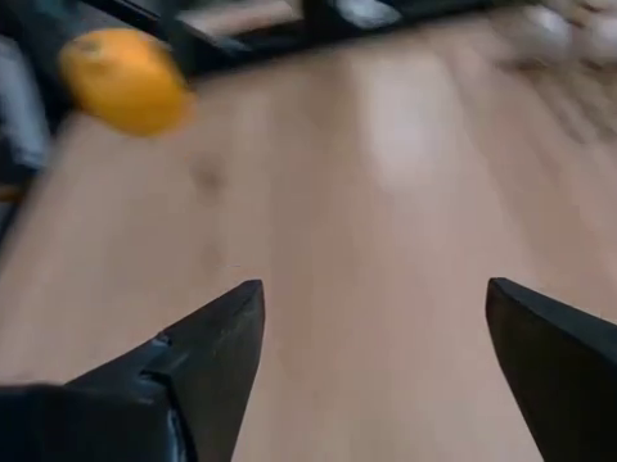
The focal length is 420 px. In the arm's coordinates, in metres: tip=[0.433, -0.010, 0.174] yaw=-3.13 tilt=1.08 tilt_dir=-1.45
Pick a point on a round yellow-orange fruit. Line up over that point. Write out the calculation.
Round yellow-orange fruit: at (120, 71)
Where the gripper would land: (410, 454)
Gap right in the picture ≈ -0.111 m
Gap up in the picture ≈ 0.129 m
Picture right, in the arm's axes = (cos(yaw), sin(yaw)) = (cos(-3.13), sin(-3.13)) = (-1.000, -0.012)
Picture up, in the arm's axes = (-sin(yaw), cos(yaw)) = (0.012, -1.000)
Move = gap right · picture right + gap up · picture up = -0.111 · (-1.000, -0.012) + 0.129 · (0.012, -1.000) = (0.113, -0.128) m
Target = tip + move = (0.433, -0.010) + (0.113, -0.128) = (0.546, -0.138) m
Distance to move = √(0.113² + (-0.128)²) = 0.171 m
Lined up before moving (within 0.02 m)? 0.171 ≥ 0.02, so no
